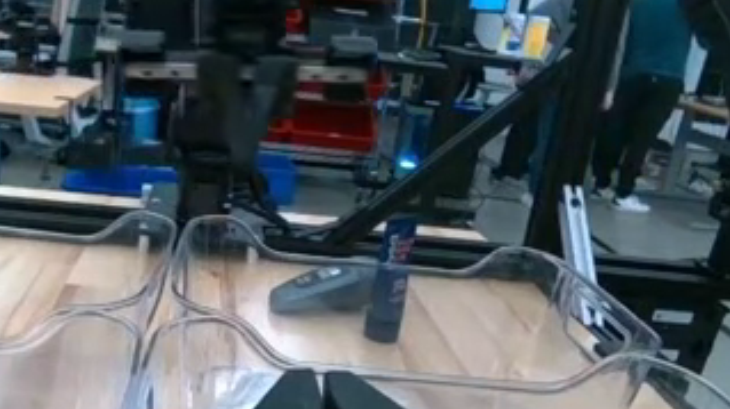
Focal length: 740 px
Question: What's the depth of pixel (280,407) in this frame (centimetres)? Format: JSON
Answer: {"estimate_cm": 8.8}

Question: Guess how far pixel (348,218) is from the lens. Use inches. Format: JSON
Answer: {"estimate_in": 30.5}

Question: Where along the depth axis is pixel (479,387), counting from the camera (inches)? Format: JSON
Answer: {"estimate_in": 14.1}

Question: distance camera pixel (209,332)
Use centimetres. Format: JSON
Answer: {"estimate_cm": 53.4}

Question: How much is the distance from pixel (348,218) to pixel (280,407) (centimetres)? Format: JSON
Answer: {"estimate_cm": 68.6}

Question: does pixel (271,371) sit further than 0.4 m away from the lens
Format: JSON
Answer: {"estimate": true}

